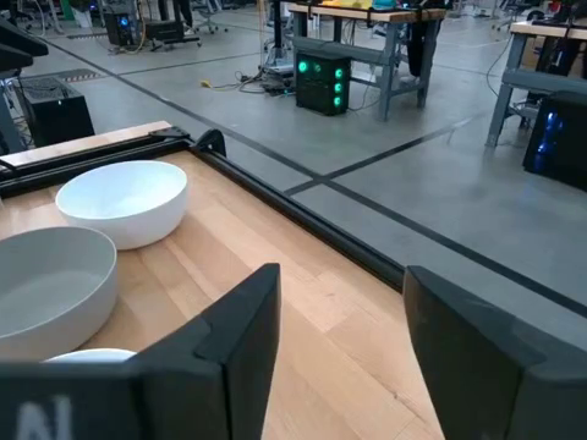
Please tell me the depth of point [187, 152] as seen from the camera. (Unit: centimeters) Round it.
73 cm.
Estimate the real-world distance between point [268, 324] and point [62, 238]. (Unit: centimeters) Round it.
42 cm.
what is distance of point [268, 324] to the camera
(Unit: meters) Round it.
0.09 m.
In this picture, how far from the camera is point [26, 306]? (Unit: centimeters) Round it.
40 cm.
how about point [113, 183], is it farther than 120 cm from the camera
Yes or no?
No.
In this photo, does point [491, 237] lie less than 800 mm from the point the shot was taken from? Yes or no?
No.
